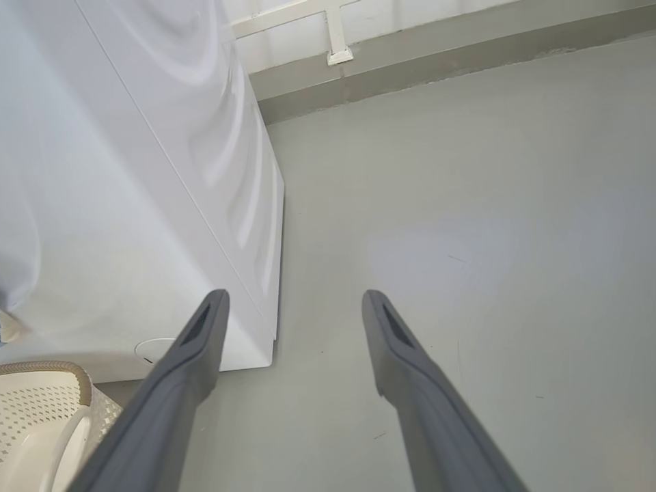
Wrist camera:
Depth order question: does the spot at column 478, row 383 come after the spot at column 389, row 55 going away from the camera? Format: JSON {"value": false}
Range to the spot at column 265, row 54 (mm)? Format: JSON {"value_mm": 954}
In this picture, how far from the camera is the spot at column 639, row 424 (mm)? Format: JSON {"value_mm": 340}
Looking at this photo, is the spot at column 590, row 101 farther from the camera than the spot at column 631, row 296? Format: JSON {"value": true}
Is the spot at column 632, row 223 at less than 940 mm from the camera? Format: JSON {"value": true}
How far apart are the spot at column 631, row 296 and the spot at column 639, row 424 in real space, point to point (mm)? Format: JSON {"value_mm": 157}
